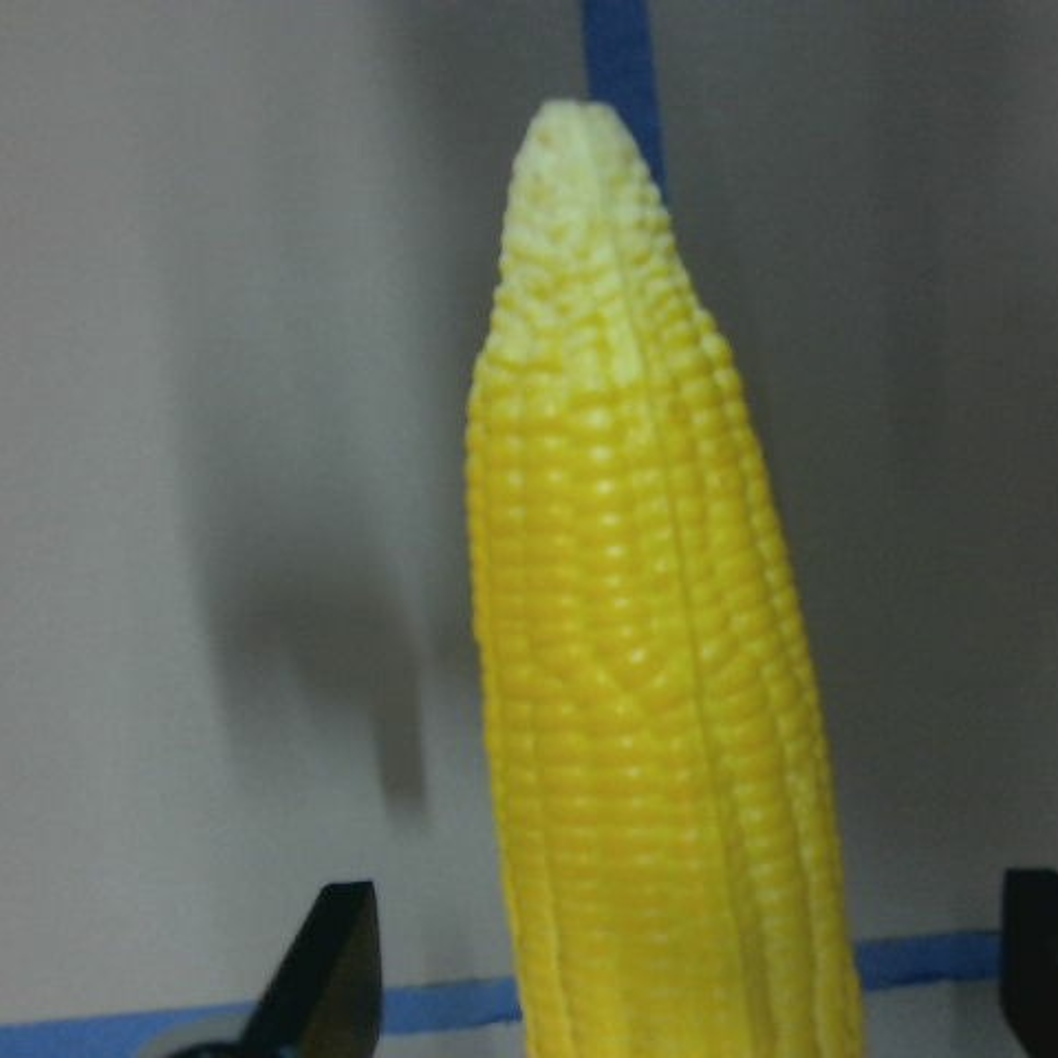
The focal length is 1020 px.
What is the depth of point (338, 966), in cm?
12.5
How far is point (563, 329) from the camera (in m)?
0.125
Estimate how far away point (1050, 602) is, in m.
0.172
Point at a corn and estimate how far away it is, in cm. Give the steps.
Position in the image: (653, 717)
Endpoints: (475, 610), (790, 568)
Size in pixels = √((790 − 475)² + (610 − 568)²) = 318 px
True size ≈ 4.3 cm
Depth = focal length × true size / size in pixels = 1020 × 4.3 / 318 = 13.8 cm
